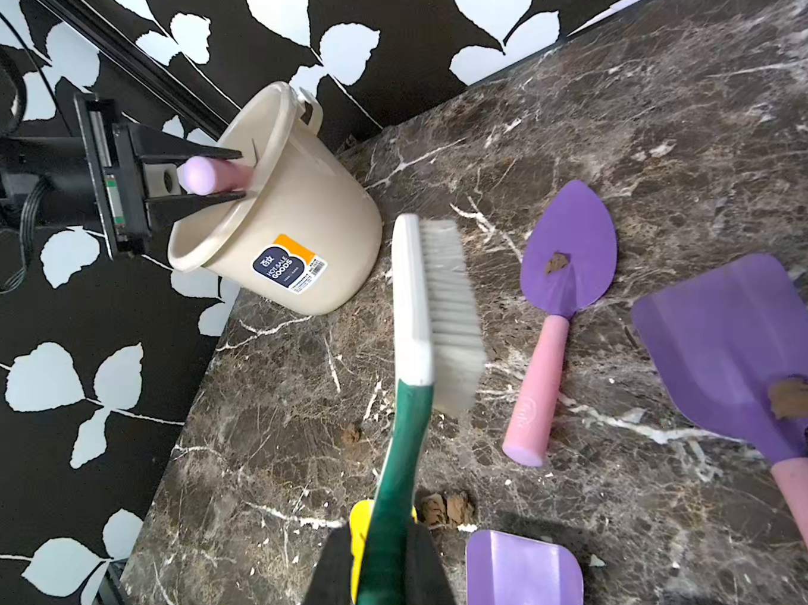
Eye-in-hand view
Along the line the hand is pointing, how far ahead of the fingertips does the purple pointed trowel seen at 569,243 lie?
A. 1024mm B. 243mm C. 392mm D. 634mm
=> B
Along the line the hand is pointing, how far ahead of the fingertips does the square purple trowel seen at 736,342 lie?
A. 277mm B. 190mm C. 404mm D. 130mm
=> D
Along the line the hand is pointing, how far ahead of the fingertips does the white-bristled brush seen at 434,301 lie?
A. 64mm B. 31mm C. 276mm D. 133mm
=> A
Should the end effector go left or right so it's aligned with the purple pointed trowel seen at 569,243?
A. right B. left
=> A
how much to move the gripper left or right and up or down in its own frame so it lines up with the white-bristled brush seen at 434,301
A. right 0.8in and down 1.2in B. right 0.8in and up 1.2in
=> B
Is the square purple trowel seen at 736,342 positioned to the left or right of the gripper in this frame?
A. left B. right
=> B
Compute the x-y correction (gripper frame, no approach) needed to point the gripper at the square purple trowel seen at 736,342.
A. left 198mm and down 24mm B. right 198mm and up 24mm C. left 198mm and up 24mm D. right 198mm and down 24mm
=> D
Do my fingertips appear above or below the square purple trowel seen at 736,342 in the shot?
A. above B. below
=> B
